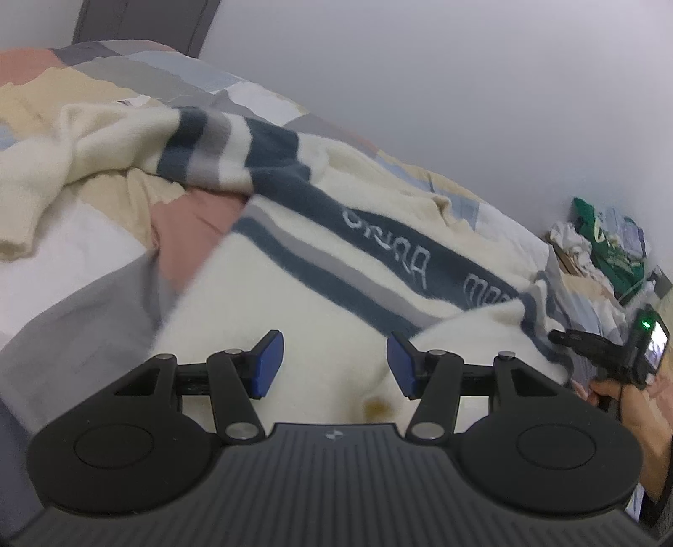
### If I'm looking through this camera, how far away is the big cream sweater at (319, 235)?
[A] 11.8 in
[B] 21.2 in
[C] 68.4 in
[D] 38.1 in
A

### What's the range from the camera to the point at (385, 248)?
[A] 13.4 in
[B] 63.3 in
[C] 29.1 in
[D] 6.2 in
A

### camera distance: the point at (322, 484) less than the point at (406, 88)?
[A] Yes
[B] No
A

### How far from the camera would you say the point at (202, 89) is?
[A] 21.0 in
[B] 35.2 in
A

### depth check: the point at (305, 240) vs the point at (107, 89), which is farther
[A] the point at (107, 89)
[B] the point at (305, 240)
A

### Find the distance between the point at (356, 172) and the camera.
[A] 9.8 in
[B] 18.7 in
B

